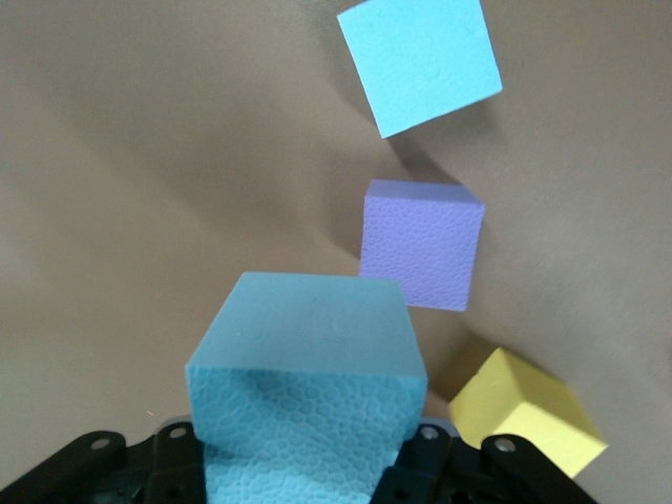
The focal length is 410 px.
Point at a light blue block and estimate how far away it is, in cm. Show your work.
Position in the image: (423, 57)
Opposite edges: (359, 75), (487, 28)
Apparent size = √((487 - 359)² + (75 - 28)²) = 136 px
Physical size ≈ 5.9 cm
Depth = focal length × physical size / apparent size = 410 × 5.9 / 136 = 17.8 cm
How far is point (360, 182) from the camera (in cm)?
26.9
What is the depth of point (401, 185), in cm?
24.9
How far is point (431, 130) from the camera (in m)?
0.254
